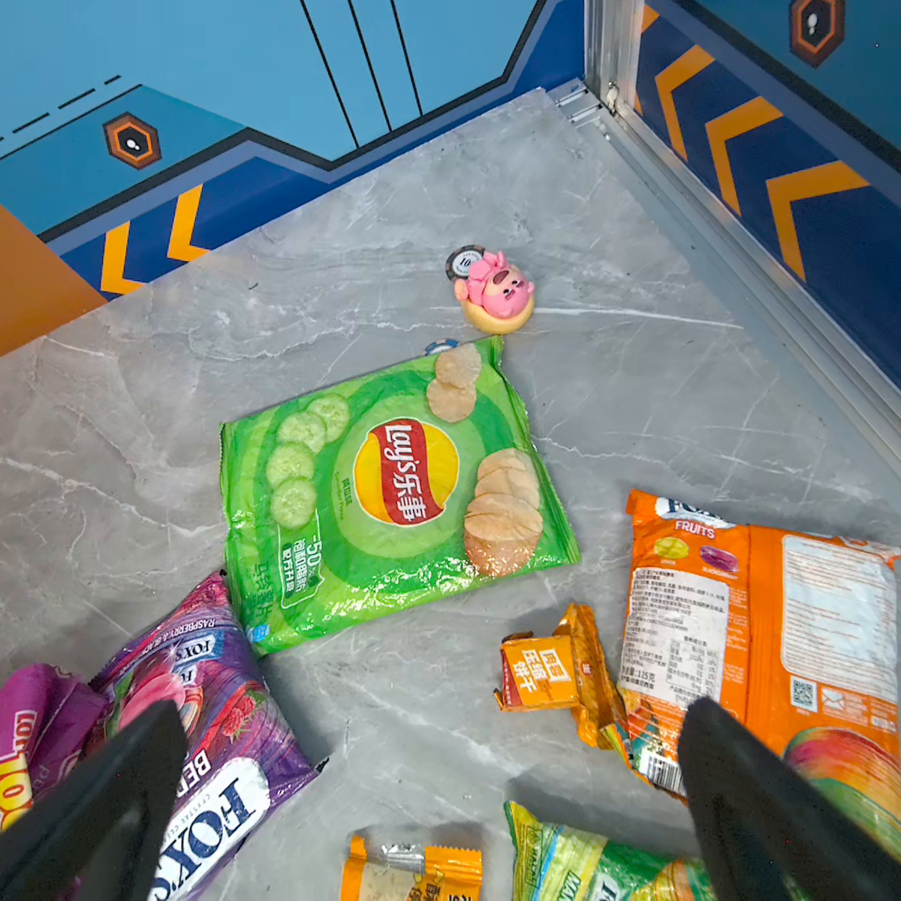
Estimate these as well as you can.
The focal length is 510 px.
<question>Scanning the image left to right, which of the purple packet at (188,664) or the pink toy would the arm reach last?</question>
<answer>the pink toy</answer>
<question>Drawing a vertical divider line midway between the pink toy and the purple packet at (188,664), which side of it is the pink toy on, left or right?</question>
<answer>right</answer>
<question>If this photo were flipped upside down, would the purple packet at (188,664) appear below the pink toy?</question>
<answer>no</answer>
